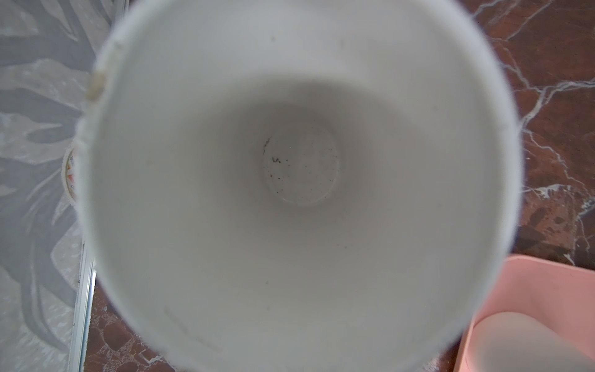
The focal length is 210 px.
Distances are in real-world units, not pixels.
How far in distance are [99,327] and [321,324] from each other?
35.4 cm

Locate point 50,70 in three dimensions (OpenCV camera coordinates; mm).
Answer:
(-294, -128, 249)

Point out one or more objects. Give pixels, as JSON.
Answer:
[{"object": "white cup", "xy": [299, 168]}]

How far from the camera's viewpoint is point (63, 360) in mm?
308

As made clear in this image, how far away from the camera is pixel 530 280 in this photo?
20.3 cm

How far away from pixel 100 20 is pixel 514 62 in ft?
1.63

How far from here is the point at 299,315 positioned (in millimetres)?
68

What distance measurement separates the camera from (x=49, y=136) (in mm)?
259

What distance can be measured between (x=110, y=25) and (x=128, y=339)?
0.40 meters

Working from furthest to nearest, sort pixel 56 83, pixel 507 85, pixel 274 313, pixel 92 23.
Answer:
pixel 92 23 > pixel 56 83 > pixel 507 85 > pixel 274 313

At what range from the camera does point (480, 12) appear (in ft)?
0.66

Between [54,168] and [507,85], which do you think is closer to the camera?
[507,85]

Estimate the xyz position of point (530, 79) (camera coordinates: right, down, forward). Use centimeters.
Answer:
(22.3, -9.5, 19.8)

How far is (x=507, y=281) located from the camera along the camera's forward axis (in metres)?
0.20

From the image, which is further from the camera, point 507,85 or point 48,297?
point 48,297

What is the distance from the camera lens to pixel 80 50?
0.27 metres

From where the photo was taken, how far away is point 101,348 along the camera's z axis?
26.7 cm

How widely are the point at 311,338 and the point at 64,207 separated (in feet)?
1.30
